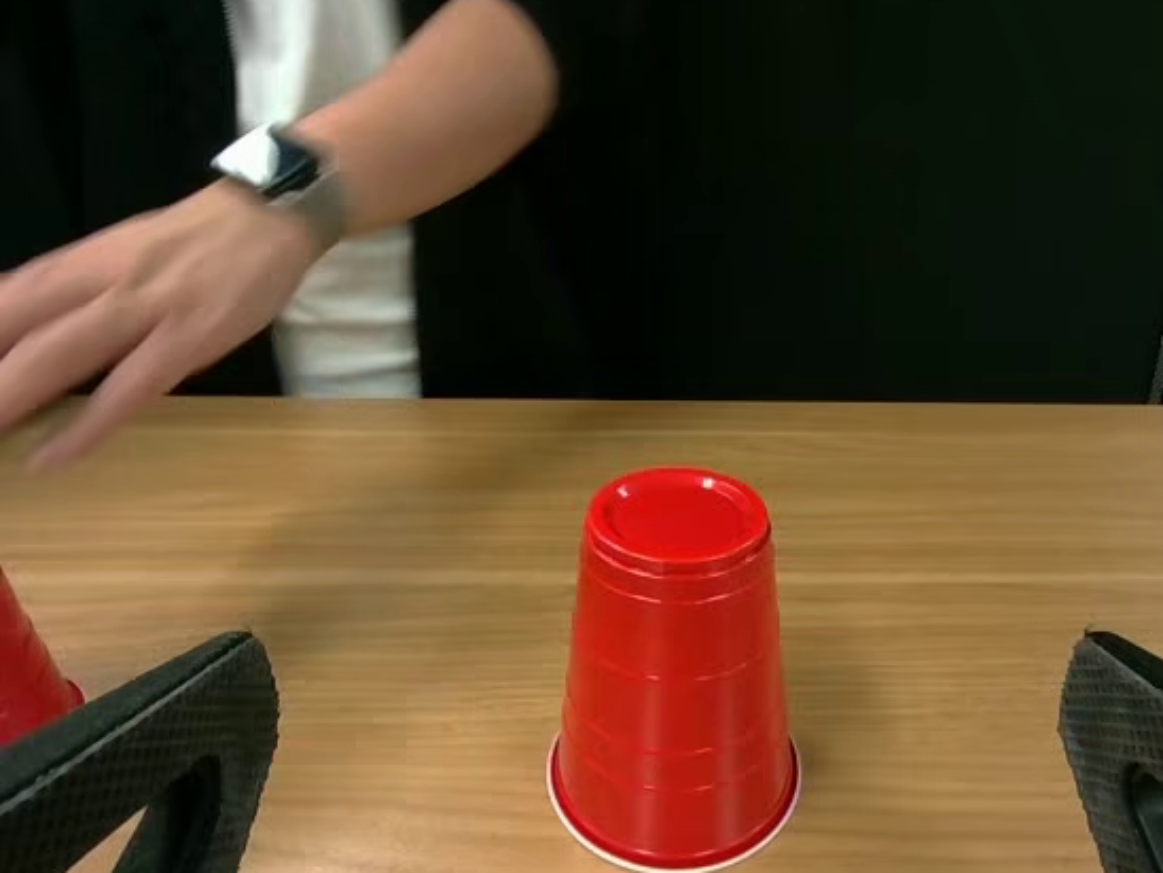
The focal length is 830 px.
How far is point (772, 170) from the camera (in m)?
0.783
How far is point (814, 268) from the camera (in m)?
0.816
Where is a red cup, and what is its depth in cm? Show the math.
Location: (674, 768)
Opposite edges: (569, 684), (780, 659)
Size in pixels = √((780 − 569)² + (684 − 659)²) = 212 px
Actual size ≈ 7.5 cm
Distance from the camera = focal length × actual size / size in pixels = 830 × 7.5 / 212 = 29.4 cm
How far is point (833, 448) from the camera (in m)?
0.576
